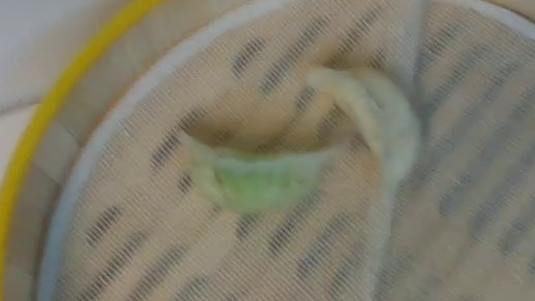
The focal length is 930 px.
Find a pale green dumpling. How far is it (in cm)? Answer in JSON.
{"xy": [256, 184], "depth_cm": 33.1}
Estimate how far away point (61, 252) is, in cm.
32.4
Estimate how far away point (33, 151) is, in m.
0.306
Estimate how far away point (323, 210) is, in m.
0.334
